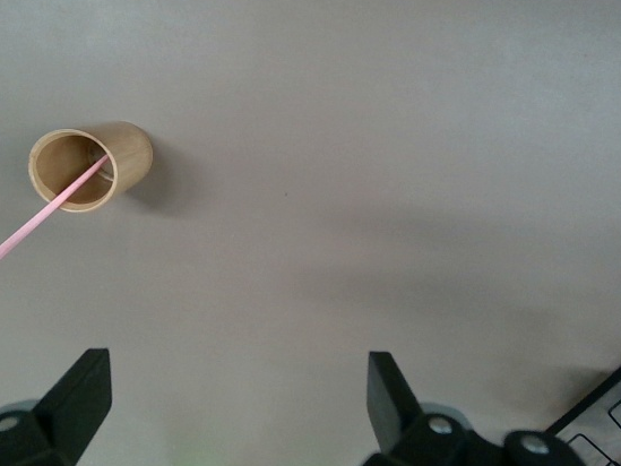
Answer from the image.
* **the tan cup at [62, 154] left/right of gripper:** Left
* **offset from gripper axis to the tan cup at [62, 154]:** Left: 0.215 m / up: 0.075 m
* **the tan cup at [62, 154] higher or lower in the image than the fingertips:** Higher
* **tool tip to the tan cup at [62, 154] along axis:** 0.323 m
